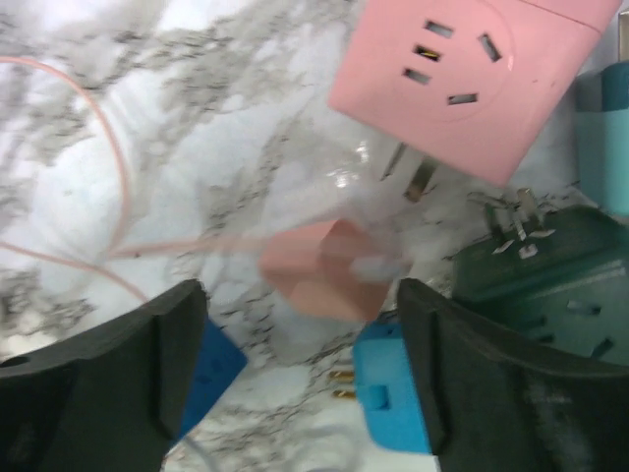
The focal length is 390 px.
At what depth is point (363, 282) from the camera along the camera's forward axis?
0.163 metres

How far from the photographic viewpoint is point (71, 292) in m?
0.276

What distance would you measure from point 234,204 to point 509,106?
0.475 ft

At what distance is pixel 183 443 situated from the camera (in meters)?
0.279

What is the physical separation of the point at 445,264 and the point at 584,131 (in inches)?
2.95

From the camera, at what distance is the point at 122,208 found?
0.237m

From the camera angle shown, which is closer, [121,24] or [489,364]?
[489,364]

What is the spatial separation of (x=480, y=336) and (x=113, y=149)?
0.734ft

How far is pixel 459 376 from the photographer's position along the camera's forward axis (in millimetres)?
92

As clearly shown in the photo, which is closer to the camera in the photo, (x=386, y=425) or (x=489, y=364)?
(x=489, y=364)

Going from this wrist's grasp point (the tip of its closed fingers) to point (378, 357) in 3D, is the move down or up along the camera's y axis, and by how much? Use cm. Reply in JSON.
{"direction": "down", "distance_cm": 3.8}

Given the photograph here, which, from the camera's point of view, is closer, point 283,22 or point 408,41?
point 408,41

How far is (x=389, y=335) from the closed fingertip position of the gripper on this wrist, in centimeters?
5.8

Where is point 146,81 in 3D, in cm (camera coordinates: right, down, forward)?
(-9.2, -8.4, 20.6)

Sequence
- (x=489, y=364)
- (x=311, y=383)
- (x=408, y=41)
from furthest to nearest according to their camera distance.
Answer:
(x=311, y=383), (x=408, y=41), (x=489, y=364)

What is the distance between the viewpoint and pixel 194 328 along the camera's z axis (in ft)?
0.451

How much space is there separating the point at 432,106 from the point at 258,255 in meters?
0.131

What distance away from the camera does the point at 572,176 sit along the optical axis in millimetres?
150

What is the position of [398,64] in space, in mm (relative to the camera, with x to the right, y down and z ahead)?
(23, -49, 107)

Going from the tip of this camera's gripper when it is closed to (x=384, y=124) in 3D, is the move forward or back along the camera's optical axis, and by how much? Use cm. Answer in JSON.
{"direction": "back", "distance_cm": 3.6}

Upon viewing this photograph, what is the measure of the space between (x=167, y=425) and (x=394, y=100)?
0.116m

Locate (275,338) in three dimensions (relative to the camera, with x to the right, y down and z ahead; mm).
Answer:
(-24, 58, 224)

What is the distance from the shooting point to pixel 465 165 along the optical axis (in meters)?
0.109

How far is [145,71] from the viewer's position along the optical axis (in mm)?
205

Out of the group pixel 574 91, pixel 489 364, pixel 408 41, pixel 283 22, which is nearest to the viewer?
pixel 489 364

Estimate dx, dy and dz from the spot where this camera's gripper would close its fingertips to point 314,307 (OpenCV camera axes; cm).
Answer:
(0.5, 1.0, 1.9)

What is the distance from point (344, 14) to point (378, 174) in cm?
7.0
